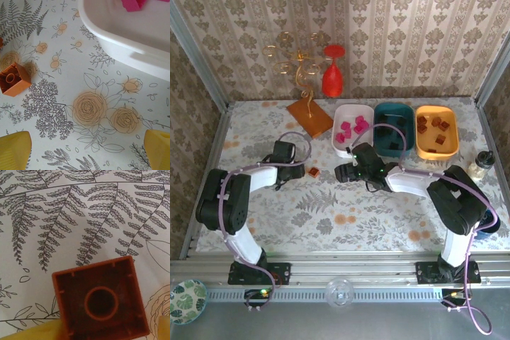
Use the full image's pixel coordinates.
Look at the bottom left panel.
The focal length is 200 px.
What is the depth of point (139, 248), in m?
0.103
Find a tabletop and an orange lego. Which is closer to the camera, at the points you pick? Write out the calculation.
Tabletop: pixel (98, 192), depth ≈ 10.4 cm
Orange lego: pixel (101, 302), depth ≈ 8.4 cm
Comparison: 8.4 < 10.4
Closer to the camera: orange lego
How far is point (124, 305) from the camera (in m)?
0.084
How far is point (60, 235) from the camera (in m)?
0.100
